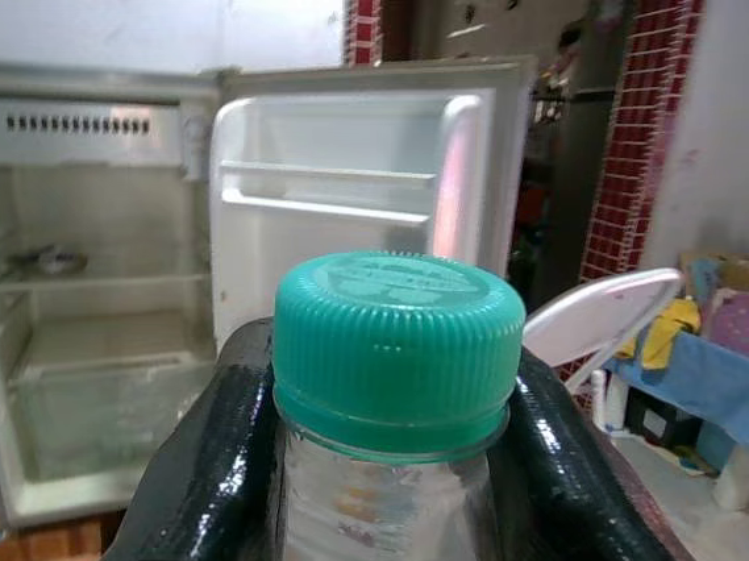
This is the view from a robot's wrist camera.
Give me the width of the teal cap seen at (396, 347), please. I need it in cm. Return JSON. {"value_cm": 3.1}
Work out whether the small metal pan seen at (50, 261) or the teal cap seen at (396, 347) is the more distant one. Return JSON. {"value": "small metal pan"}
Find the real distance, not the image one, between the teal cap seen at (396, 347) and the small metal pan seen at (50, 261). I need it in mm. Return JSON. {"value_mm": 1038}
